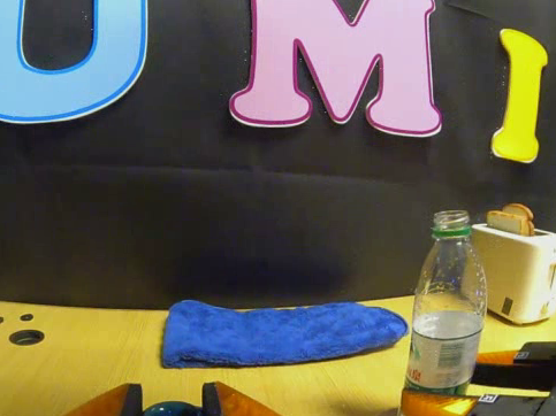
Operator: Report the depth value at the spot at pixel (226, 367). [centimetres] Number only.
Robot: 43.2
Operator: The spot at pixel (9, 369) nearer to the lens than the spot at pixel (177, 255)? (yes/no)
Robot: yes
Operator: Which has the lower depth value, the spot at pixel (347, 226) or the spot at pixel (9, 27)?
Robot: spot at pixel (9, 27)
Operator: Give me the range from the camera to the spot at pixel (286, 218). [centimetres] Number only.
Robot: 54.4
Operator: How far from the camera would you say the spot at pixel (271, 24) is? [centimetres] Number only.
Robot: 44.8
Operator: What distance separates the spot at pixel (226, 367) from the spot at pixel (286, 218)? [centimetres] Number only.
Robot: 24.8
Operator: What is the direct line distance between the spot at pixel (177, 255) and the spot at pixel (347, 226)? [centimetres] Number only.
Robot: 26.2
